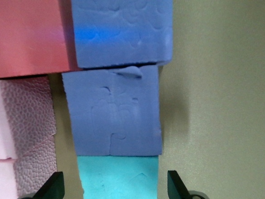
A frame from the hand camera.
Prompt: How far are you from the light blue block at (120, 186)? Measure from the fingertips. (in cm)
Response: Approx. 3.9 cm

